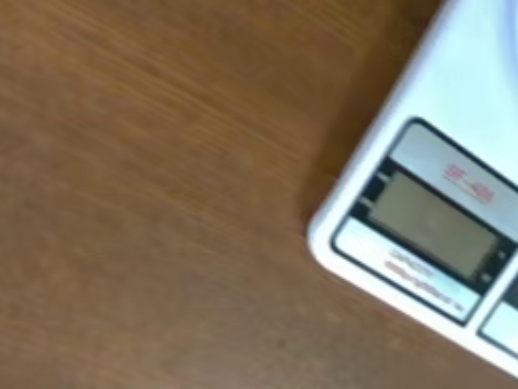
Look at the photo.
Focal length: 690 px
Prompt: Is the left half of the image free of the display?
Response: yes

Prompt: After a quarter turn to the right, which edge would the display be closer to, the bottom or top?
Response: bottom

